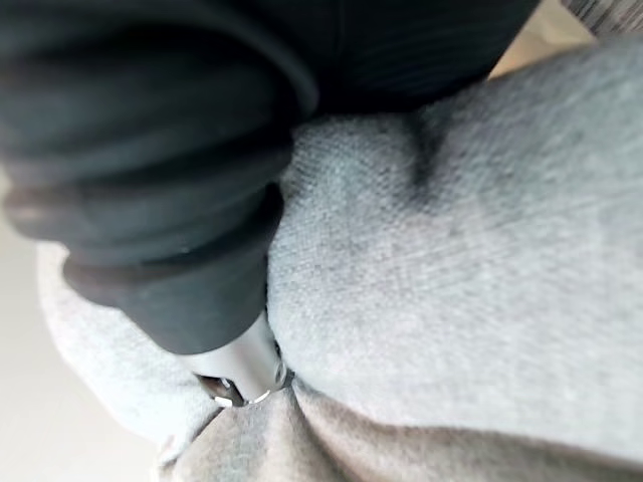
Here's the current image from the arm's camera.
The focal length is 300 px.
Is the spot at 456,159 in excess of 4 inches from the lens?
nope

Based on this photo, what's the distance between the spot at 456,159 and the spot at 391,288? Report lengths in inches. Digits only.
1.1

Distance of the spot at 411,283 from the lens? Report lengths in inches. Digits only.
2.4

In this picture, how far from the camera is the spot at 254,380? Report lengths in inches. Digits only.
3.3

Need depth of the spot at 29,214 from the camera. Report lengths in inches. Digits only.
1.9

